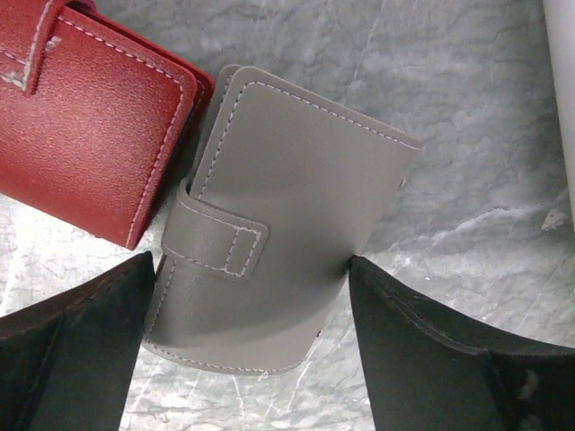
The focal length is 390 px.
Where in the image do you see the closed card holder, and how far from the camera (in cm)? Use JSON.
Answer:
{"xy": [286, 180], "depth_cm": 12.1}

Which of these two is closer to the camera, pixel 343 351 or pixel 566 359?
pixel 566 359

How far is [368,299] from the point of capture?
119 millimetres

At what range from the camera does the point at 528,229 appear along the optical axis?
173mm

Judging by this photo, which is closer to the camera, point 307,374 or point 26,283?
point 26,283

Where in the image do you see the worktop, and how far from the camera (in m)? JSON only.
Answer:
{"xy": [461, 224], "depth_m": 0.169}

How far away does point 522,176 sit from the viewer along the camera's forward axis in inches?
6.42

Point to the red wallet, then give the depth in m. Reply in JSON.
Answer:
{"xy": [30, 99], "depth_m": 0.107}

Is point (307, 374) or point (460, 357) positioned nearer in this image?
point (460, 357)

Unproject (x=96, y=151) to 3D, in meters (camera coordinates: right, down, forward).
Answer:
(-0.059, -0.020, 0.116)

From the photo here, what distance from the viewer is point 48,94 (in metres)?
0.107

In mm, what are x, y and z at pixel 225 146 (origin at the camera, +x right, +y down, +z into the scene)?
(-19, -20, 115)

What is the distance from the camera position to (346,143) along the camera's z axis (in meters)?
0.121

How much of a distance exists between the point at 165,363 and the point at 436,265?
0.135 metres

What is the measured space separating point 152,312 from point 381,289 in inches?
3.03

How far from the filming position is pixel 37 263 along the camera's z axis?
16.1 centimetres

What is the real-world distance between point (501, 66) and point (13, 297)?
0.728 ft

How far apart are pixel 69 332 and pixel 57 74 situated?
0.233 feet

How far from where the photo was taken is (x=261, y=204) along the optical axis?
0.123 metres

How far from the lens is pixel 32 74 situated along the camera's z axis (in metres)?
0.103
